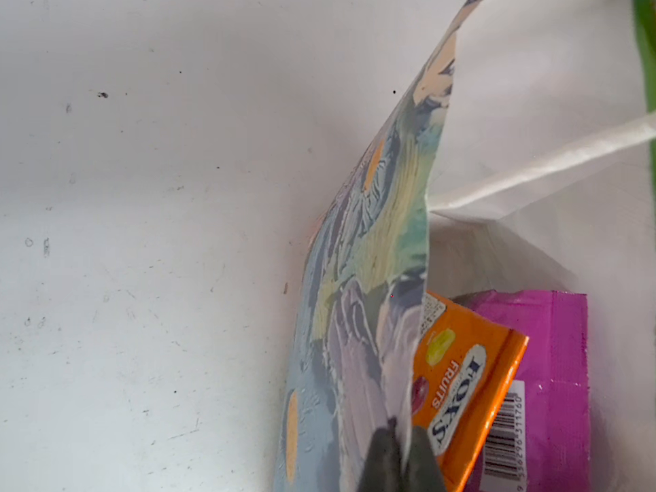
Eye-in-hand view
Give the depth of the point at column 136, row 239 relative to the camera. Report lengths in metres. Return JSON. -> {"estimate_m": 0.348}
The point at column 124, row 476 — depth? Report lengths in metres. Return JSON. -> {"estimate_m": 0.322}
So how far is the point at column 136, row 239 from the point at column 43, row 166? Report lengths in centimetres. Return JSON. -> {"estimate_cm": 7.9}
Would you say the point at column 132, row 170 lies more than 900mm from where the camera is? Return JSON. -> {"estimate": false}
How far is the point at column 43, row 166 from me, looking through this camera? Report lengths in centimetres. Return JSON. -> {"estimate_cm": 34.6}
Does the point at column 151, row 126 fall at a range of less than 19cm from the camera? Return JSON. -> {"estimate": false}
